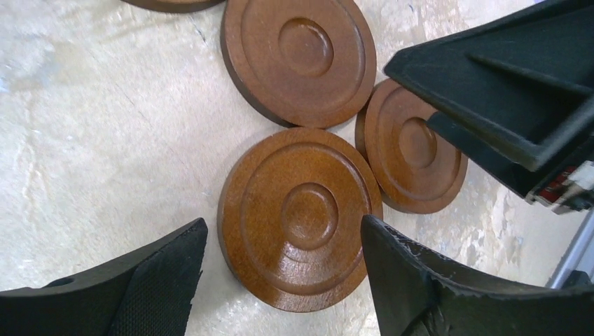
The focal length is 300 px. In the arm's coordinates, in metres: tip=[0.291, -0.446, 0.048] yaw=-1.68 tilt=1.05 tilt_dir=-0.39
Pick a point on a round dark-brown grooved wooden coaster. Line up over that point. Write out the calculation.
Round dark-brown grooved wooden coaster: at (300, 194)
Going straight down, the gripper lands at: (267, 221)
Error right in the picture ≈ 0.021 m
Error up in the picture ≈ 0.016 m
Picture right, in the arm's axes = (cos(yaw), sin(yaw)) = (cos(-1.68), sin(-1.68)) = (-0.109, -0.994)
Picture up, in the arm's axes = (-sin(yaw), cos(yaw)) = (0.994, -0.109)
Move = error right * picture right + error up * picture up = 0.021 * (-0.109, -0.994) + 0.016 * (0.994, -0.109) = (0.014, -0.023) m
Target = tip + move = (0.291, -0.446) + (0.014, -0.023) = (0.305, -0.469) m
Distance to move = sqrt(0.014^2 + (-0.023)^2) = 0.027 m
Lined up already (within 0.02 m)? 0.027 >= 0.02, so no
